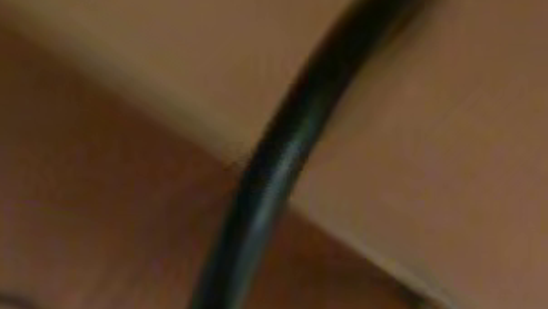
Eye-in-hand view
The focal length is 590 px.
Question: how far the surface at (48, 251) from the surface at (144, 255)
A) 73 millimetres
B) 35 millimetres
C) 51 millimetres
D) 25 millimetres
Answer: A) 73 millimetres

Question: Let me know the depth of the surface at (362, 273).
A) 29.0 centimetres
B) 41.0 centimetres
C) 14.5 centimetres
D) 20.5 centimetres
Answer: B) 41.0 centimetres

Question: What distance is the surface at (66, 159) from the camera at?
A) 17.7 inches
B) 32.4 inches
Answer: A) 17.7 inches

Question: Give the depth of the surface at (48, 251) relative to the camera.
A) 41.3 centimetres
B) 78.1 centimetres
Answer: A) 41.3 centimetres

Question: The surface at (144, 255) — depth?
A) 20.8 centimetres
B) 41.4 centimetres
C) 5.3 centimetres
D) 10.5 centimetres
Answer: B) 41.4 centimetres

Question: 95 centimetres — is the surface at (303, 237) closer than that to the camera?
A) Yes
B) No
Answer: A) Yes

